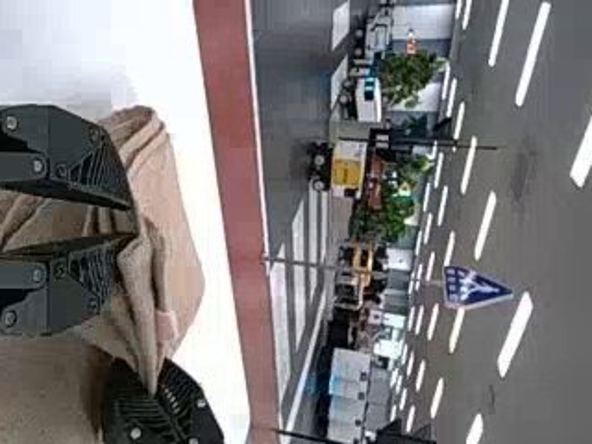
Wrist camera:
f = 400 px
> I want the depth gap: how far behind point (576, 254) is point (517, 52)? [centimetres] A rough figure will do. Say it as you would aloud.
Two hundred forty-eight centimetres.
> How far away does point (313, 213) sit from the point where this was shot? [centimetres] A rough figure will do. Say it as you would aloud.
Five hundred ninety-four centimetres.
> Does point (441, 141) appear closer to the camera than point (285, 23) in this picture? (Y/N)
N.
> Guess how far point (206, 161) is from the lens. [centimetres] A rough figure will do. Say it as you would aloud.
Forty-five centimetres.
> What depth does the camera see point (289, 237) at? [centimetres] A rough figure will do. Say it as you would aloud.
Four hundred seventy centimetres.
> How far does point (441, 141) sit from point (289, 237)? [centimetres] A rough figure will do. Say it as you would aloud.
Three hundred eighteen centimetres.
